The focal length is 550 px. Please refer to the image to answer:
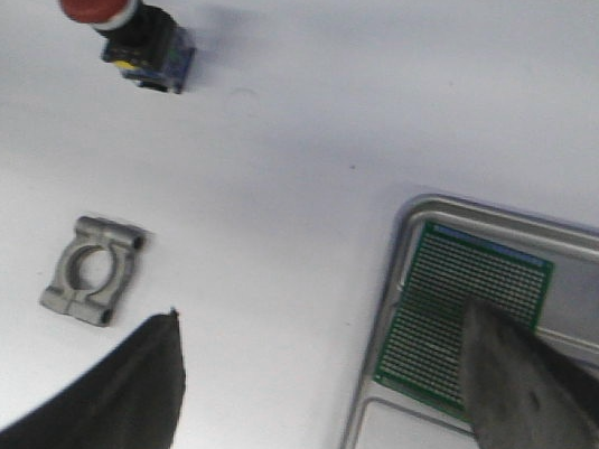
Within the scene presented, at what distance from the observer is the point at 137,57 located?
0.951 feet

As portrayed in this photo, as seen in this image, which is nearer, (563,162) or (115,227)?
(563,162)

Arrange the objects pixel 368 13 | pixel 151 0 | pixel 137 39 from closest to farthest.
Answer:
pixel 137 39 < pixel 368 13 < pixel 151 0

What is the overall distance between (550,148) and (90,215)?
0.812 feet

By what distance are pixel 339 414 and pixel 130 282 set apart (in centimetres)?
12.9

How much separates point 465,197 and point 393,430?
0.113 m

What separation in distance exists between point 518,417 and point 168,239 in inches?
9.35

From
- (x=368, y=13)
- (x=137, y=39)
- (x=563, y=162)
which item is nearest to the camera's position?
(x=563, y=162)

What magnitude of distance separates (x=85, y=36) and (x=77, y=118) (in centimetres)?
5.8

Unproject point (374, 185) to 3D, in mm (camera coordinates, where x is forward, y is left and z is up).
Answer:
(282, -39, 20)

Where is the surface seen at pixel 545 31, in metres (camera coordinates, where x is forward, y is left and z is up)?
(0.283, -0.128, 0.100)

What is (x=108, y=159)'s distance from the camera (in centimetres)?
32.4

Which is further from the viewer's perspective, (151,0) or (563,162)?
(151,0)

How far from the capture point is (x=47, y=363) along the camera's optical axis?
29.7 centimetres

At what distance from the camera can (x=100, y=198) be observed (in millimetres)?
317

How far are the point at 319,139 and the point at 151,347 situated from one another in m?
0.212

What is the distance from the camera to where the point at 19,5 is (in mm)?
375

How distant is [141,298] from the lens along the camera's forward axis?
0.295 metres

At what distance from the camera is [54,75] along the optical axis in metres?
0.350

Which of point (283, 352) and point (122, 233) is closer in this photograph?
point (283, 352)

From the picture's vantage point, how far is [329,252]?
278mm

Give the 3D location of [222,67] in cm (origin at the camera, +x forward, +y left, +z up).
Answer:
(32.3, 4.6, 9.2)

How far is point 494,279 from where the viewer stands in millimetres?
253
